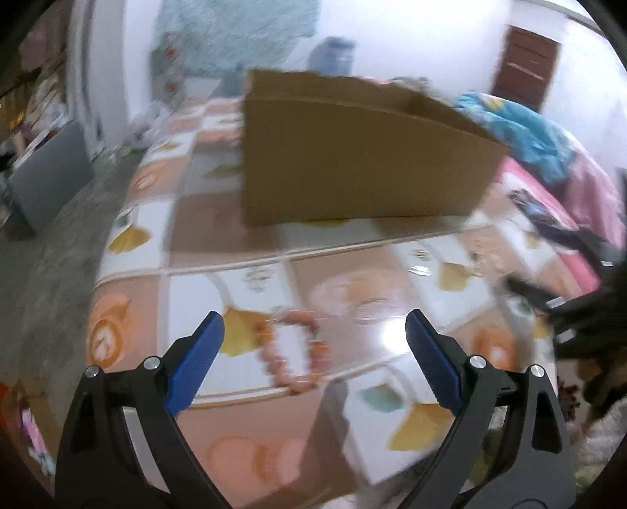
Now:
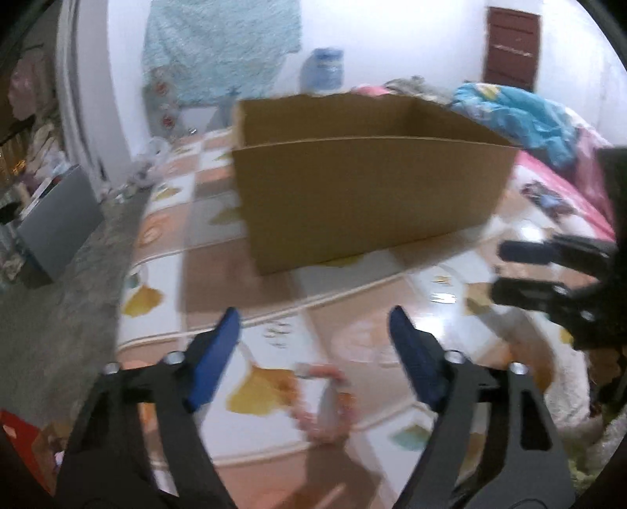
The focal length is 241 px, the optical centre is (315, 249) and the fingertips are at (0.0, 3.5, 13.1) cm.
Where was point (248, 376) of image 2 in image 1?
[223, 317]
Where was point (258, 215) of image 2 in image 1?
[260, 165]
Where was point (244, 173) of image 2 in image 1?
[252, 124]
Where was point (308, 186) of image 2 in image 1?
[311, 145]
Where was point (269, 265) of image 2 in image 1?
[258, 216]
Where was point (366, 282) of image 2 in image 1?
[347, 243]
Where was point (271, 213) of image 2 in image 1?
[272, 164]
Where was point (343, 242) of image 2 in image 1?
[331, 204]
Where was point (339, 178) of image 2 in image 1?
[340, 143]
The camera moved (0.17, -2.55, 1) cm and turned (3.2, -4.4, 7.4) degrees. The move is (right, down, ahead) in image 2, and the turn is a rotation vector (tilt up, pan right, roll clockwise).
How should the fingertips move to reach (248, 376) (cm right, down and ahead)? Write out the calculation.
In image 1: (223, 317)
Lens distortion: too large to triangulate
Depth by eye ~ 14.0 cm
Right of the camera ~ -4.5 cm
Down from the camera ~ 8.5 cm
Offset = (right, down, depth) - fingertips = (-4.5, 8.5, 14.0) - (0.0, 3.5, 13.1) = (-4.5, 5.0, 0.9) cm
Would closing now pinch that exact spot? no
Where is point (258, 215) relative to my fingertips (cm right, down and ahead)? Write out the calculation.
In image 1: (260, 165)
Lens distortion: too large to triangulate
Depth by eye ~ 15.9 cm
Right of the camera ~ -3.9 cm
Down from the camera ~ -2.3 cm
Offset = (right, down, depth) - fingertips = (-3.9, -2.3, 15.9) - (0.0, 3.5, 13.1) = (-3.9, -5.8, 2.8) cm
Would closing now pinch that exact spot? no
